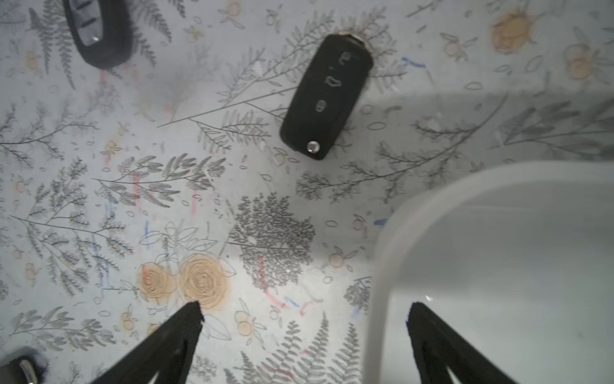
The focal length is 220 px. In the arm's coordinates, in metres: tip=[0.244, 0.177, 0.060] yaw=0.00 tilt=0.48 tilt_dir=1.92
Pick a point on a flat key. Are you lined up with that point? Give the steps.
Flat key: at (327, 96)
Spot straight below the gripper: (317, 273)
Error right in the image ≈ 0.008 m
Error up in the image ≈ 0.100 m
Image right, in the arm's axes = (cos(yaw), sin(yaw)) = (cos(0.00), sin(0.00)) = (1.000, 0.000)
Image up, in the arm's axes = (-sin(yaw), cos(yaw)) = (0.000, 1.000)
Move = error right * image right + error up * image up = 0.008 * (1.000, 0.000) + 0.100 * (0.000, 1.000) = (0.008, 0.100) m
Goal = tip + move = (0.244, 0.177) + (0.008, 0.100) = (0.252, 0.277) m
Length of the move = sqrt(0.008^2 + 0.100^2) = 0.100 m
Lined up (within 0.02 m)? 0.100 >= 0.02, so no
